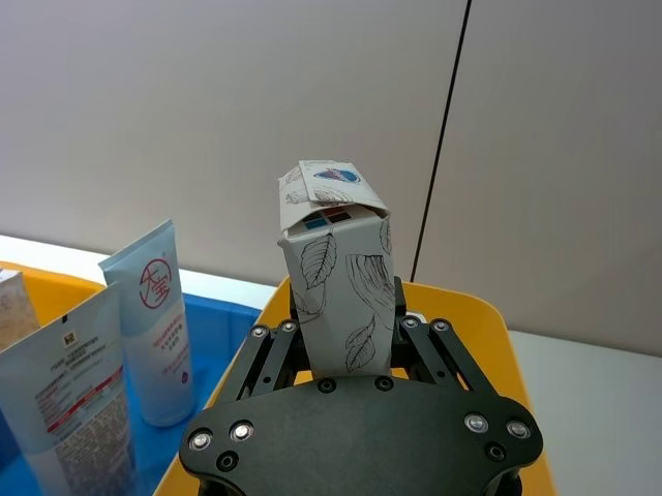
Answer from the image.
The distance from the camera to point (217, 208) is 53.9 centimetres.
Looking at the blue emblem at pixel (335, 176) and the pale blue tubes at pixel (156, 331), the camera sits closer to the blue emblem.
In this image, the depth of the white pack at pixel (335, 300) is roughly 12.4 centimetres.
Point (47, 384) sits 20.3 centimetres from the camera.
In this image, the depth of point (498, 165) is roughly 44.9 centimetres.
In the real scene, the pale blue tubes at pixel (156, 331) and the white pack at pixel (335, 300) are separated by 22.5 centimetres, point to point.
